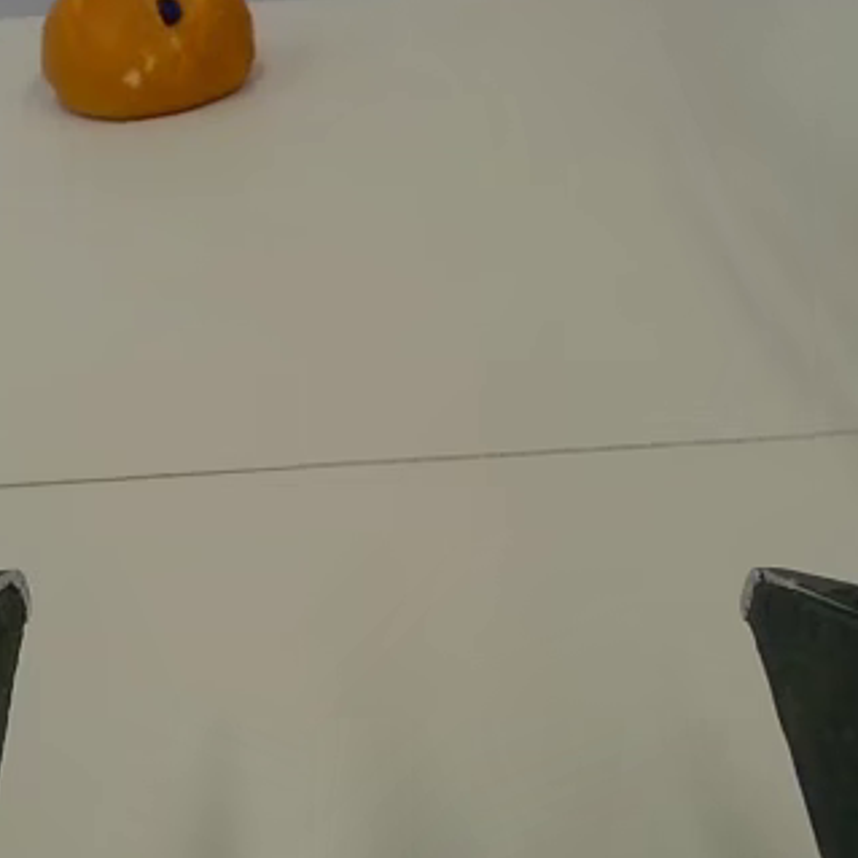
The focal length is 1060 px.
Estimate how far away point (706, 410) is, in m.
0.238
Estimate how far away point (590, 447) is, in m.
0.230
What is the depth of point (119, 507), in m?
0.225
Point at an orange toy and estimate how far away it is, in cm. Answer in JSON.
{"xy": [149, 41], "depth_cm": 39.8}
